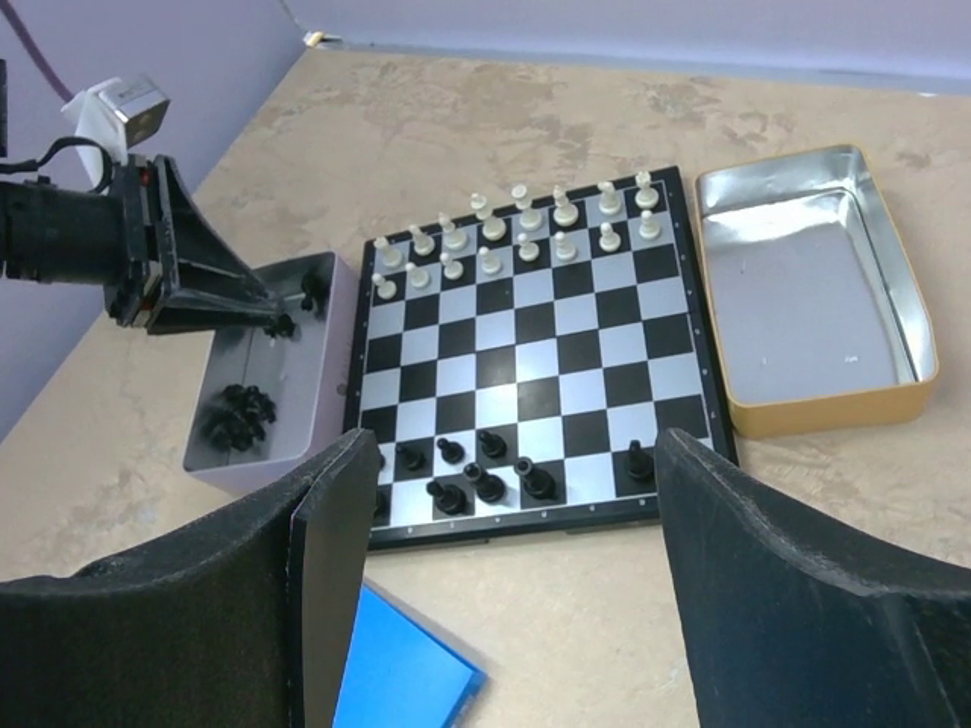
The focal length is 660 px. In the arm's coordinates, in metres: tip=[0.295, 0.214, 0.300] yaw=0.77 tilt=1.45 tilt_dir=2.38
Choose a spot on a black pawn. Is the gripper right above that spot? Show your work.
Black pawn: pixel (539, 481)
Going straight down, the gripper lands at: (675, 646)
Error right in the image ~ -0.072 m
Error up in the image ~ 0.100 m
Image right, in the arm's axes = (cos(yaw), sin(yaw)) = (cos(0.77), sin(0.77)) = (0.718, 0.696)
Image up, in the arm's axes = (-sin(yaw), cos(yaw)) = (-0.696, 0.718)
Move = error right * image right + error up * image up = -0.072 * (0.718, 0.696) + 0.100 * (-0.696, 0.718) = (-0.121, 0.022) m
New position = tip + move = (0.295, 0.214) + (-0.121, 0.022) = (0.174, 0.236) m
Distance to move = sqrt((-0.121)**2 + 0.022**2) = 0.123 m
Lined up (within 0.02 m)? 0.123 >= 0.02, so no
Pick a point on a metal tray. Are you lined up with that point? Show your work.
Metal tray: pixel (820, 317)
Going straight down, the gripper lands at: (675, 646)
Error right in the image ~ 0.123 m
Error up in the image ~ 0.201 m
Image right, in the arm's axes = (cos(yaw), sin(yaw)) = (cos(0.77), sin(0.77)) = (0.718, 0.696)
Image up, in the arm's axes = (-sin(yaw), cos(yaw)) = (-0.696, 0.718)
Move = error right * image right + error up * image up = 0.123 * (0.718, 0.696) + 0.201 * (-0.696, 0.718) = (-0.052, 0.230) m
New position = tip + move = (0.295, 0.214) + (-0.052, 0.230) = (0.243, 0.444) m
Distance to move = sqrt((-0.052)**2 + 0.230**2) = 0.236 m
Lined up (within 0.02 m)? 0.236 >= 0.02, so no
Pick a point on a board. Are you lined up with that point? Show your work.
Board: pixel (551, 352)
Going straight down, the gripper lands at: (675, 646)
Error right in the image ~ -0.062 m
Error up in the image ~ 0.200 m
Image right, in the arm's axes = (cos(yaw), sin(yaw)) = (cos(0.77), sin(0.77)) = (0.718, 0.696)
Image up, in the arm's axes = (-sin(yaw), cos(yaw)) = (-0.696, 0.718)
Move = error right * image right + error up * image up = -0.062 * (0.718, 0.696) + 0.200 * (-0.696, 0.718) = (-0.184, 0.100) m
New position = tip + move = (0.295, 0.214) + (-0.184, 0.100) = (0.111, 0.314) m
Distance to move = sqrt((-0.184)**2 + 0.100**2) = 0.209 m
Lined up (within 0.02 m)? 0.209 >= 0.02, so no
